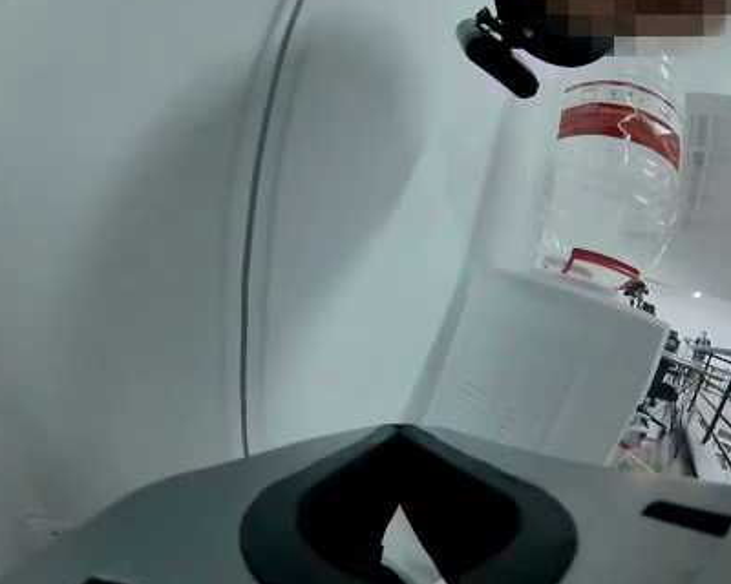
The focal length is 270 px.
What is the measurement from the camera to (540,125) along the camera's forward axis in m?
0.427

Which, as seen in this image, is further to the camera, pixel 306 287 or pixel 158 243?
pixel 306 287

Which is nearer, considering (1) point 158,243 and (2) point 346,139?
(1) point 158,243

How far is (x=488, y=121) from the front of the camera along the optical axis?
358 mm

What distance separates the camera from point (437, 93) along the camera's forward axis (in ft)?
0.983

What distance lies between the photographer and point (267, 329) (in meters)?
0.279

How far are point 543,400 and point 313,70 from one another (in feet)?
1.502

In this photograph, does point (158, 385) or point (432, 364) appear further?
point (432, 364)

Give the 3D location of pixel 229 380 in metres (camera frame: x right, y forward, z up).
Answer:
(-0.142, 0.267, -0.091)

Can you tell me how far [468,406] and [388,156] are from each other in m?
0.376

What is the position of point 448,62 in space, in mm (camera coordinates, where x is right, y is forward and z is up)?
(102, 292, 305)

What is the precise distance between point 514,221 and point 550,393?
314 mm

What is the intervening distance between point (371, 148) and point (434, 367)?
352 mm

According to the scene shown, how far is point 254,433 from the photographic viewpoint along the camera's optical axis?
0.974 feet

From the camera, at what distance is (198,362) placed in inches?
9.67

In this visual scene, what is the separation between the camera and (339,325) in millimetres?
325

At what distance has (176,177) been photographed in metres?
0.198

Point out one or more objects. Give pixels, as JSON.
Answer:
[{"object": "water bottle", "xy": [614, 177]}]
